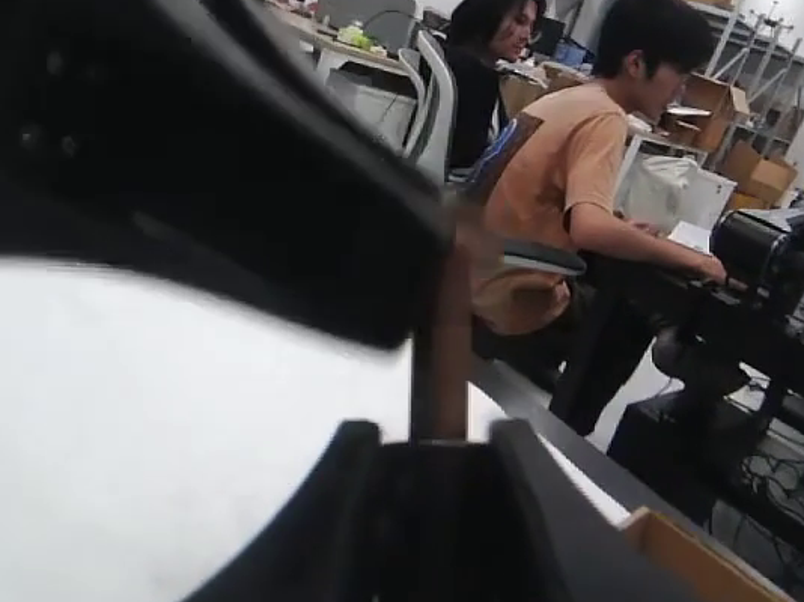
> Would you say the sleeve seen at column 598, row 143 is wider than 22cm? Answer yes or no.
No.
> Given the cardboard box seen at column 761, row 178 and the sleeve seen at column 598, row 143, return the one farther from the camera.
Farther: the cardboard box
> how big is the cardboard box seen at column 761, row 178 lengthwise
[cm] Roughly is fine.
Around 56cm long.
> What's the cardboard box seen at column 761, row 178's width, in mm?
Probably around 274mm.
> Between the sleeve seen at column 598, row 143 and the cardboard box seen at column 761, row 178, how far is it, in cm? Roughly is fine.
~467cm
